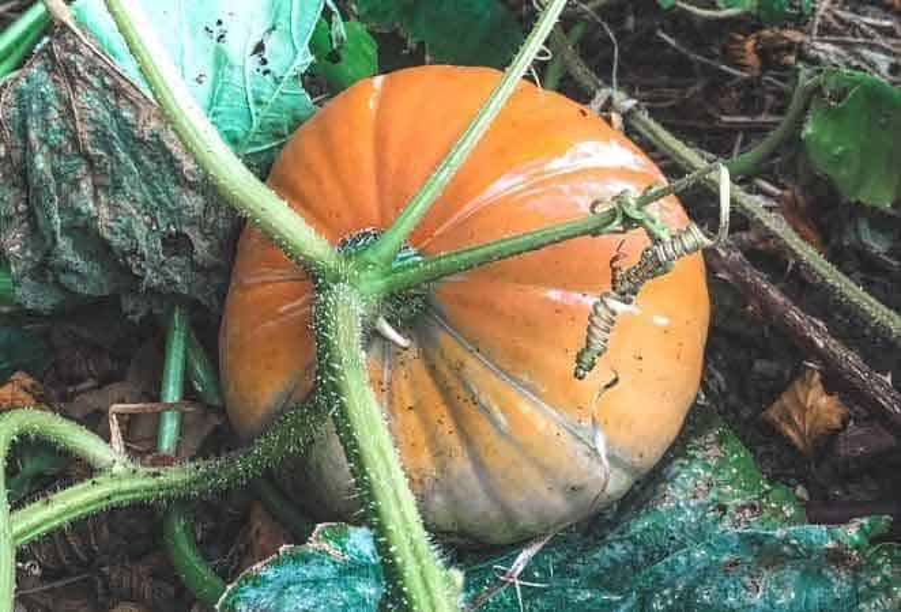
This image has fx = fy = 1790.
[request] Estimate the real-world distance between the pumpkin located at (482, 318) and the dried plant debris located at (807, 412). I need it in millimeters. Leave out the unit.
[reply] 262
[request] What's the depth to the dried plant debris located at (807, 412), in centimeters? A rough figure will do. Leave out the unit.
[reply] 110
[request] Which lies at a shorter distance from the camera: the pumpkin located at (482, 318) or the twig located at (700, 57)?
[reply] pumpkin
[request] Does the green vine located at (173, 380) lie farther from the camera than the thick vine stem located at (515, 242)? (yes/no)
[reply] yes
